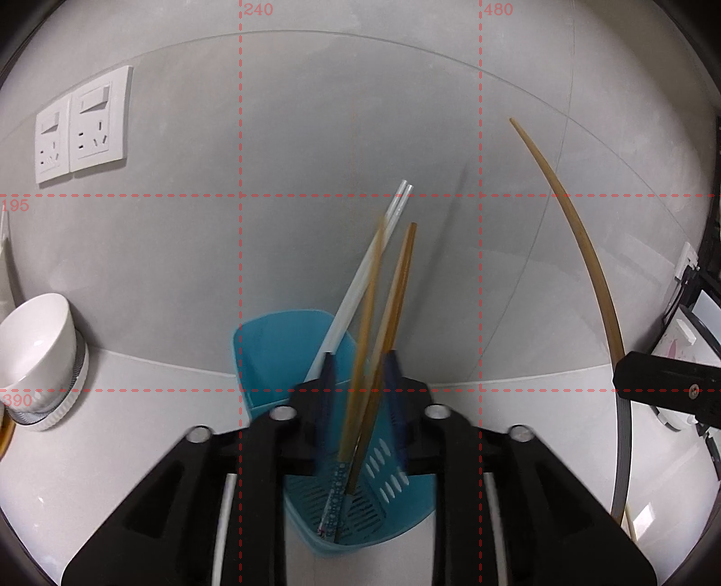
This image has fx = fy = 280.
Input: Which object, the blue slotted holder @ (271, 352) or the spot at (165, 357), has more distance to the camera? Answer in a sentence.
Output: Of the blue slotted holder @ (271, 352) and the spot at (165, 357), the camera is farther from the spot at (165, 357).
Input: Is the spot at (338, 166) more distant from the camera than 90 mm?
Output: yes
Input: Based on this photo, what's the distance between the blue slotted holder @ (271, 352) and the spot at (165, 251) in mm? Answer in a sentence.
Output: A straight line from the blue slotted holder @ (271, 352) to the spot at (165, 251) would be 134 mm long.
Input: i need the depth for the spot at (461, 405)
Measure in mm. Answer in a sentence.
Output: The camera is separated from the spot at (461, 405) by 303 mm.
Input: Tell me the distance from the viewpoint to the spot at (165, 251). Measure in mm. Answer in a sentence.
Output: Judging by eye, the spot at (165, 251) is 202 mm from the camera.
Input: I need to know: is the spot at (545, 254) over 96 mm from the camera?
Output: yes
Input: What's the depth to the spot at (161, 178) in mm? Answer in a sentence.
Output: In this image, the depth of the spot at (161, 178) is roughly 168 mm.
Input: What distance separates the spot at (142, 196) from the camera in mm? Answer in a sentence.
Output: Seen from the camera, the spot at (142, 196) lies at a depth of 171 mm.
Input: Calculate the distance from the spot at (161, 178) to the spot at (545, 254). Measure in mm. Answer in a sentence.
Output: The distance of the spot at (161, 178) from the spot at (545, 254) is about 363 mm.
